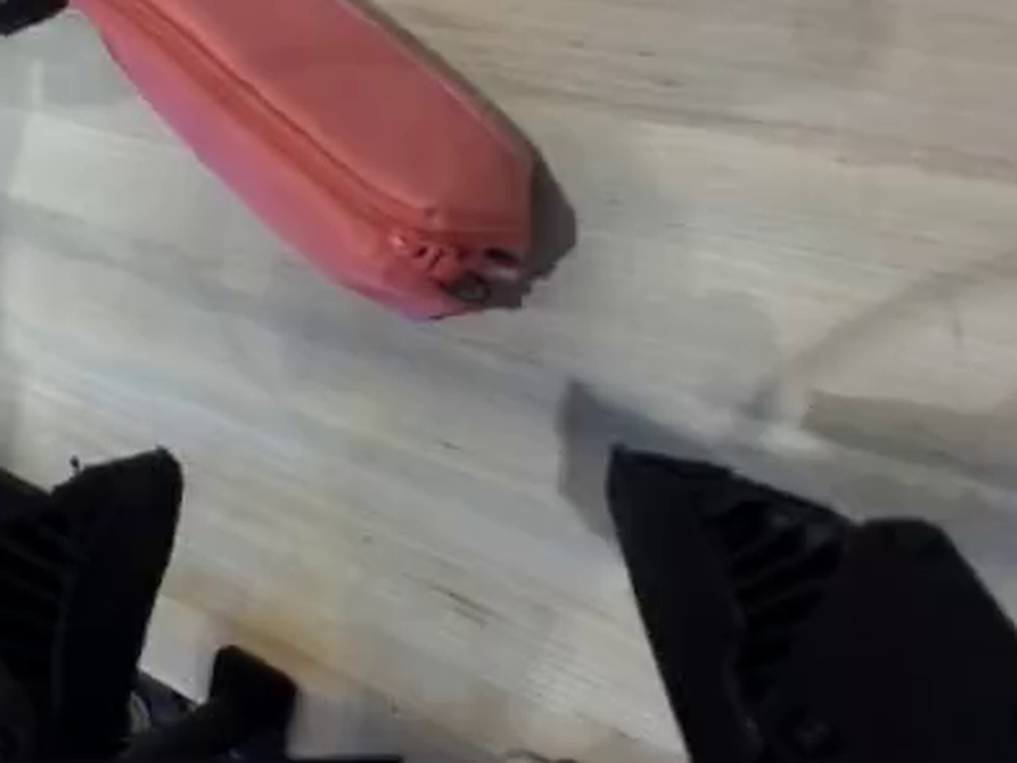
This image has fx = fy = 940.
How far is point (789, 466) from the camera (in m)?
0.319
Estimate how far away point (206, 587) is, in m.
0.463
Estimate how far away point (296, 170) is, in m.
0.302
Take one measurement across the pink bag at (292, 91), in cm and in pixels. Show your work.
True size ≈ 8.1 cm
Edge pixels: (222, 176), (360, 10)
Apparent size = √((360 - 222)² + (176 - 10)²) = 216 px
